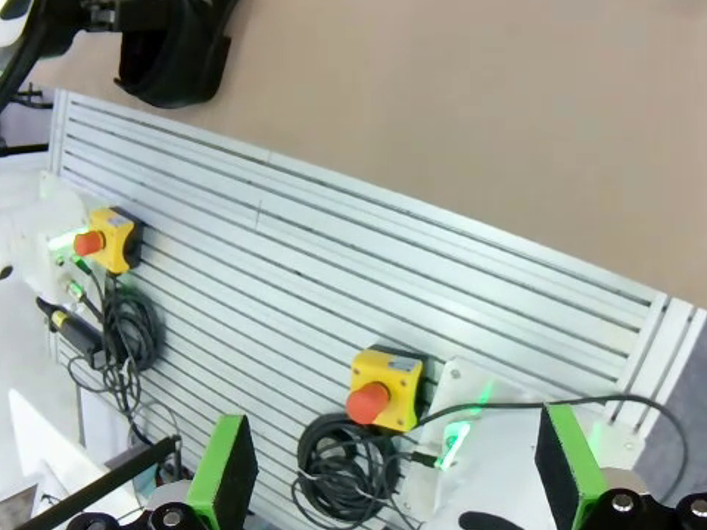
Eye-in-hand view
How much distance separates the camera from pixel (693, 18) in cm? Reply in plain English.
Pixel (693, 18) sits 29.4 cm from the camera.
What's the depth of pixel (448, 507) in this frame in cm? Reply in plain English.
Pixel (448, 507) is at a depth of 43.2 cm.
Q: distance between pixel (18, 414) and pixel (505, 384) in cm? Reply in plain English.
The 3D distance between pixel (18, 414) and pixel (505, 384) comes to 104.8 cm.
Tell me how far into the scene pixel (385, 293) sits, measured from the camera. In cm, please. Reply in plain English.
Pixel (385, 293) appears at a camera distance of 61.8 cm.
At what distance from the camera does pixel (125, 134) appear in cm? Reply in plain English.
Relative to the camera, pixel (125, 134) sits at a depth of 77.9 cm.
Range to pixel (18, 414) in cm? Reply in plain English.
Pixel (18, 414) lies at roughly 100.9 cm from the camera.
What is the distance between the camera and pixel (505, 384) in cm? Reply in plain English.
The range from the camera to pixel (505, 384) is 56.6 cm.
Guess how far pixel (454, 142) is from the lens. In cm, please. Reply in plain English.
The camera sees pixel (454, 142) at a depth of 40.3 cm.
